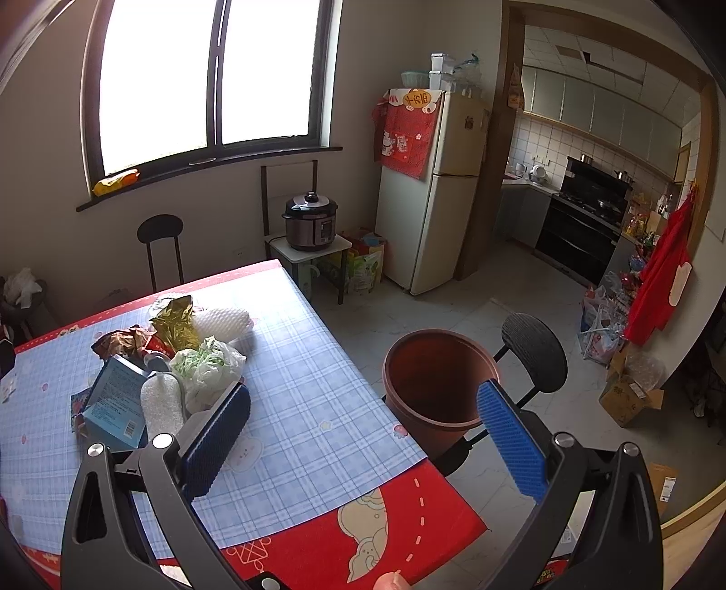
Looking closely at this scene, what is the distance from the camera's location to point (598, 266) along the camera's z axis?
7.292ft

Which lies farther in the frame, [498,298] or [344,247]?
[498,298]

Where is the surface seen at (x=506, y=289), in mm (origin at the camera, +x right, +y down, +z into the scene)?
(1244, -109, 2171)

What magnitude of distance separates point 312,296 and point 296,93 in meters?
1.363

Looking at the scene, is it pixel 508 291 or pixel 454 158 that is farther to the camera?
pixel 508 291

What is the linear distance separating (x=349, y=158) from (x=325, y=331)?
150.3 centimetres

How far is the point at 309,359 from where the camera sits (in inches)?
20.01

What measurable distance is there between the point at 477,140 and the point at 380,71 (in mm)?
798

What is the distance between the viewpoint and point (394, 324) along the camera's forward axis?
5.627 feet

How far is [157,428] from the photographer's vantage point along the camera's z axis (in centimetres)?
31.1

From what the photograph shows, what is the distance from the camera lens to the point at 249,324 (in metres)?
0.524

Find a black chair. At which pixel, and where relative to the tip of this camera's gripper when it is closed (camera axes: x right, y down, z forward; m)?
(536, 347), offset (0.430, 0.076, 0.457)

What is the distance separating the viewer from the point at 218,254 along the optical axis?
1471 millimetres

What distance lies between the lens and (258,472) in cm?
32.7

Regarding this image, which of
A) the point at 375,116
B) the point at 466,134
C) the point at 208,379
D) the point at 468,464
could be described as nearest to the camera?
the point at 208,379

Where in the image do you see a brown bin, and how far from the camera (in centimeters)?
(438, 376), 68.8 centimeters

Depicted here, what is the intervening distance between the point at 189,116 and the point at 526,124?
3.727 meters

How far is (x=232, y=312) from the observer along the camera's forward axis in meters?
0.493

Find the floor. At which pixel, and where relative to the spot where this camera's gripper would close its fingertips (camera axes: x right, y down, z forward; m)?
(587, 412), offset (1.372, 0.636, 1.048)

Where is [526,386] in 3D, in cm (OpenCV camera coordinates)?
(95.3, 48.8, 135.9)
